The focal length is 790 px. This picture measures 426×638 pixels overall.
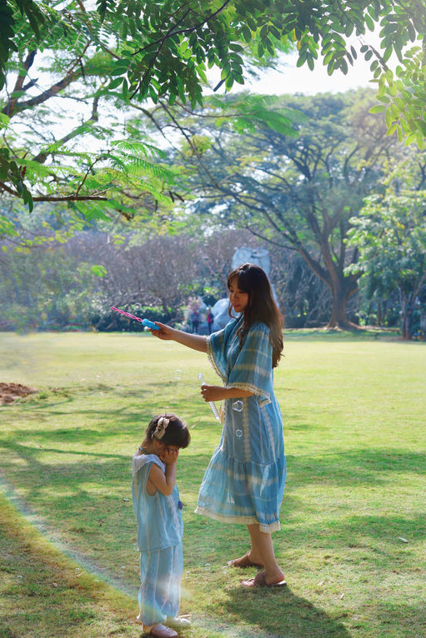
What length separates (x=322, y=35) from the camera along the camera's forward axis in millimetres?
4440

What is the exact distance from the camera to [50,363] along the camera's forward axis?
19.6 metres

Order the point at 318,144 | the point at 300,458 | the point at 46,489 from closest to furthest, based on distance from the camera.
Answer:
the point at 46,489 < the point at 300,458 < the point at 318,144

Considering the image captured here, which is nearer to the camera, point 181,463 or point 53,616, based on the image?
point 53,616

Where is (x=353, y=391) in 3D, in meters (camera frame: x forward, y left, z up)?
(13.10, -2.36, -1.21)

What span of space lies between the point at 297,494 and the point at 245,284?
8.80 feet

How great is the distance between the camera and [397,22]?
14.2 feet

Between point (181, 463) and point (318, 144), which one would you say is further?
point (318, 144)

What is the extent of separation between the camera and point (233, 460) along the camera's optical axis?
4181 millimetres

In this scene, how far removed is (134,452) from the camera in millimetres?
7871

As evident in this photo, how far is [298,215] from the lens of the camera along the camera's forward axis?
128 feet

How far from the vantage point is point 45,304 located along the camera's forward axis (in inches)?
1361

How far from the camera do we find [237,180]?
3693cm

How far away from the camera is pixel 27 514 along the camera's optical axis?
569 cm

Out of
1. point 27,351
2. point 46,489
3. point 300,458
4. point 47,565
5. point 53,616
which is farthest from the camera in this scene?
point 27,351

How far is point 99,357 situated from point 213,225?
25832 millimetres

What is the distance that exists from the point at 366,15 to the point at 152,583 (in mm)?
3328

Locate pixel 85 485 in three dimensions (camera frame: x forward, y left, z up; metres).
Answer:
(6.57, 1.06, -1.40)

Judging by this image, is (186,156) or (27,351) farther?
(27,351)

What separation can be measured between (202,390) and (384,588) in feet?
4.74

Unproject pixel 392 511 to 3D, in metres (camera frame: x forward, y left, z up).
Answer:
(5.65, -1.30, -1.40)

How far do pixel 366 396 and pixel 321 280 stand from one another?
30.5 metres

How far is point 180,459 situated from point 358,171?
3282 centimetres
